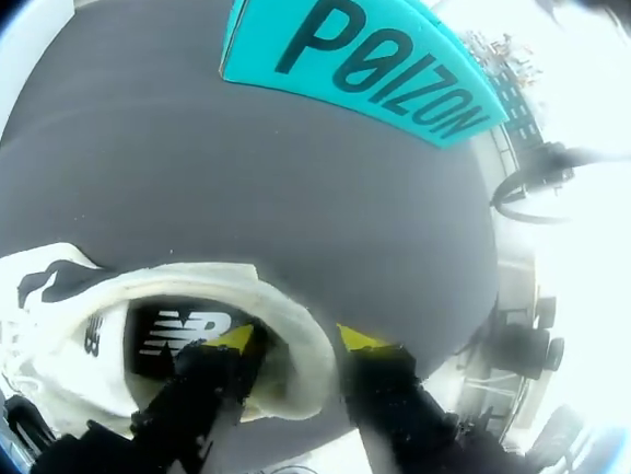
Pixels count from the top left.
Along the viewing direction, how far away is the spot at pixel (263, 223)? about 7.4 inches
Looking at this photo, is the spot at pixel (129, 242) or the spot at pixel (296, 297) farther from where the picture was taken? the spot at pixel (296, 297)
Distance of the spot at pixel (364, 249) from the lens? about 9.4 inches
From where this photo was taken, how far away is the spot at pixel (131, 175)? about 5.3 inches
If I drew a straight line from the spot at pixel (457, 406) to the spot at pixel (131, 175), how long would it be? about 123.2 inches
